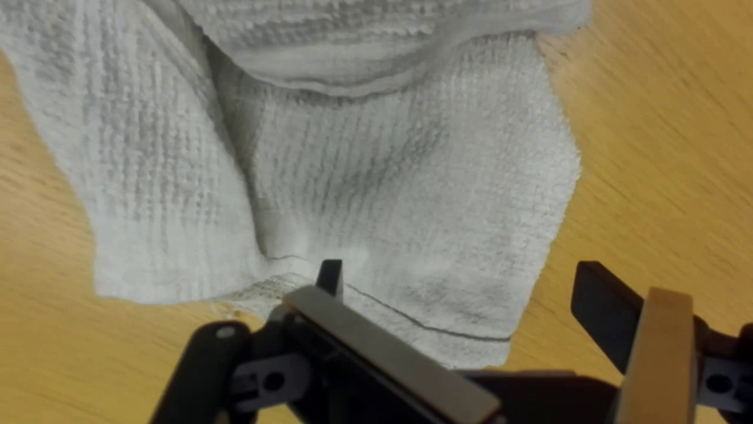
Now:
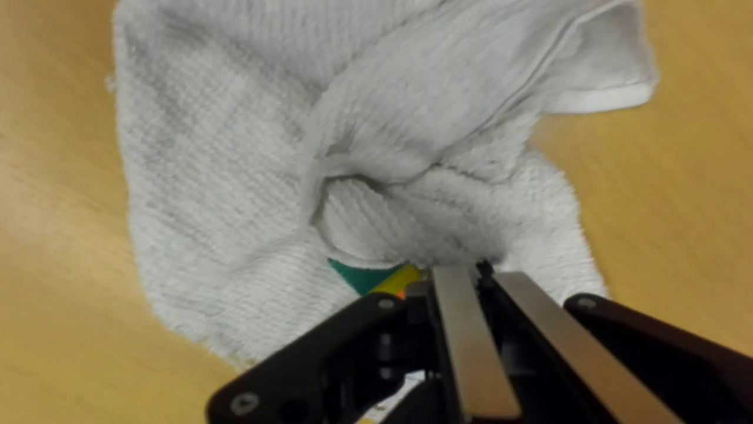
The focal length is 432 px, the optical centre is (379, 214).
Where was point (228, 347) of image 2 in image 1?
hidden
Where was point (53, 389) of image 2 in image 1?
out of view
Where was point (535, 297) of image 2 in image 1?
on the gripper
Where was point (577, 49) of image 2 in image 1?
out of view
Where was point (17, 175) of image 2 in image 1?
[44, 195]
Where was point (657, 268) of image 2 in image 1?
out of view
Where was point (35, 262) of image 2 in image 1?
[76, 290]
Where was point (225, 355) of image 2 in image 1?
hidden
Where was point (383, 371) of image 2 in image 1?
on the gripper
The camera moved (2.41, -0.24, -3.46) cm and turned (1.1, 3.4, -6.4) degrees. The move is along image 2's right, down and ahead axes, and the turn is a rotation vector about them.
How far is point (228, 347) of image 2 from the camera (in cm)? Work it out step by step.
In image 1: hidden, so can't triangulate
Estimated depth ≈ 25.3 cm
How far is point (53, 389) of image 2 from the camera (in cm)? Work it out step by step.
In image 1: out of view, so can't triangulate
Estimated depth ≈ 27.0 cm
